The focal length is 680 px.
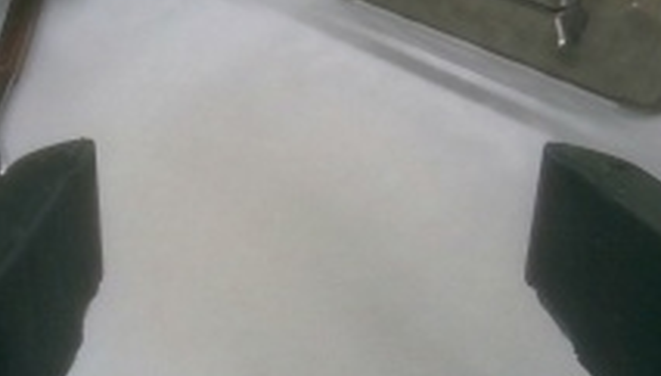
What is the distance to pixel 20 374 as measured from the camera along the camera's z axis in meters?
0.068

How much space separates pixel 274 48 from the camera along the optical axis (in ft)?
0.958

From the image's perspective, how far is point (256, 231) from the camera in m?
0.233

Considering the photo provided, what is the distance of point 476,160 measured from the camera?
0.240 m

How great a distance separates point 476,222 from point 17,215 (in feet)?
0.566

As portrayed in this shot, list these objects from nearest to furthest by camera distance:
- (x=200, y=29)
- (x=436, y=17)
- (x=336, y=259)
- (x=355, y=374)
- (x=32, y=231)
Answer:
(x=32, y=231)
(x=355, y=374)
(x=336, y=259)
(x=436, y=17)
(x=200, y=29)

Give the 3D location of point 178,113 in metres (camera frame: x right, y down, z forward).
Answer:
(-0.063, -0.031, 0.275)

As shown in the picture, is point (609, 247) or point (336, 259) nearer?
point (609, 247)

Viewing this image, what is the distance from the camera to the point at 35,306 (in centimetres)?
7.2

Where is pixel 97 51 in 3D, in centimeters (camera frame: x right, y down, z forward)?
(-11.1, -6.5, 30.9)

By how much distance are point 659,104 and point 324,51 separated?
12.6 centimetres

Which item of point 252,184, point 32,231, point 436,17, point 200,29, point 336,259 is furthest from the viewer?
point 200,29

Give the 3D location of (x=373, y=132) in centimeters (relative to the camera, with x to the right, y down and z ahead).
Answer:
(1.6, -2.1, 25.5)

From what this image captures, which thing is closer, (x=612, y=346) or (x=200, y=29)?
(x=612, y=346)

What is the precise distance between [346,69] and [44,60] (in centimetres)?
14.8

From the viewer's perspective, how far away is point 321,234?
0.751 ft

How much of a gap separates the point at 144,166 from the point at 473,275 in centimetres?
12.9

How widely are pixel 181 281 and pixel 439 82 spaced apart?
0.124 m

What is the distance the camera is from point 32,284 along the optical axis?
7.1 cm

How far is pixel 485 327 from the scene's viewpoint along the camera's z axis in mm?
203

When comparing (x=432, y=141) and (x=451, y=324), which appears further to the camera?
(x=432, y=141)

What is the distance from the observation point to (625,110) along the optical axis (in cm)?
24.5
